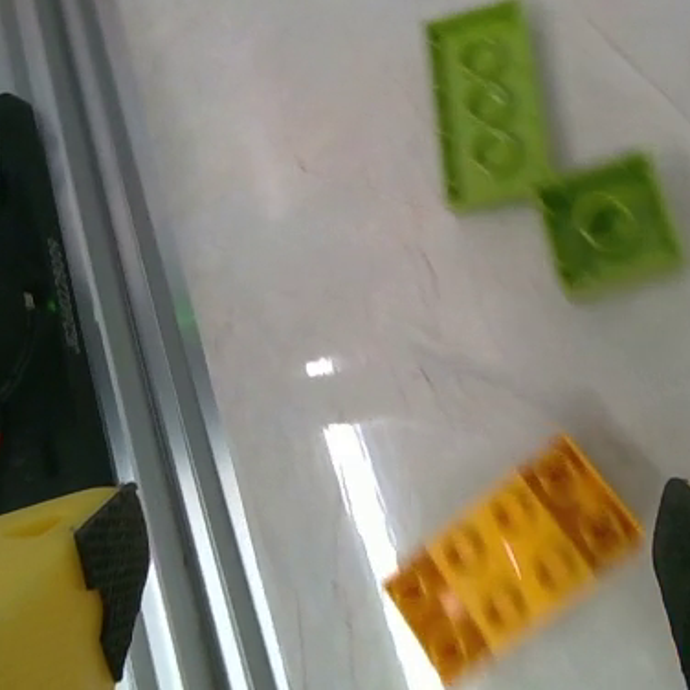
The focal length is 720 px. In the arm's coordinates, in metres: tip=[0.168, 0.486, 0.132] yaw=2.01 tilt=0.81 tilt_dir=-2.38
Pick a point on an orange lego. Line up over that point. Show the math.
Orange lego: pixel (518, 553)
Spot straight below the gripper: (519, 498)
Offset right in the picture ≈ -0.001 m
Offset up in the picture ≈ -0.013 m
Picture right, in the arm's axes = (cos(yaw), sin(yaw)) = (cos(2.01), sin(2.01)) = (-0.425, 0.905)
Picture up, in the arm's axes = (-sin(yaw), cos(yaw)) = (-0.905, -0.425)
Move = offset right × picture right + offset up × picture up = -0.001 × (-0.425, 0.905) + (-0.013) × (-0.905, -0.425) = (0.012, 0.005) m
New position = tip + move = (0.168, 0.486) + (0.012, 0.005) = (0.180, 0.491) m
Distance to move = √(0.012² + 0.005²) = 0.013 m
Lined up already (within 0.02 m)? 0.013 < 0.02, so yes
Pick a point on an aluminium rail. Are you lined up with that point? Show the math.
Aluminium rail: pixel (122, 270)
Spot straight below the gripper: (519, 498)
Offset right in the picture ≈ -0.148 m
Offset up in the picture ≈ 0.080 m
Picture right, in the arm's axes = (cos(yaw), sin(yaw)) = (cos(2.01), sin(2.01)) = (-0.425, 0.905)
Picture up, in the arm's axes = (-sin(yaw), cos(yaw)) = (-0.905, -0.425)
Move = offset right × picture right + offset up × picture up = -0.148 × (-0.425, 0.905) + 0.080 × (-0.905, -0.425) = (-0.010, -0.168) m
New position = tip + move = (0.168, 0.486) + (-0.010, -0.168) = (0.158, 0.318) m
Distance to move = √((-0.010)² + (-0.168)²) = 0.168 m
Lined up (within 0.02 m)? 0.168 ≥ 0.02, so no
